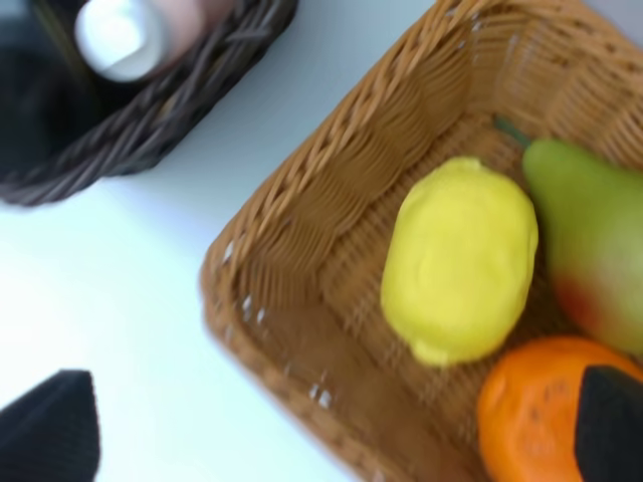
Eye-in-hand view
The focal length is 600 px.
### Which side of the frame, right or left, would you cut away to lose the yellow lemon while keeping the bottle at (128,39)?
Right.

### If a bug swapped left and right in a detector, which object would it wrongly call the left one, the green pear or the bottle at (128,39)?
The green pear.

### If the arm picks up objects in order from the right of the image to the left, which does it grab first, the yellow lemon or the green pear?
The green pear.

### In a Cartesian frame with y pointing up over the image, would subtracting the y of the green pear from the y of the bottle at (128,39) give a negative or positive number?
Positive.

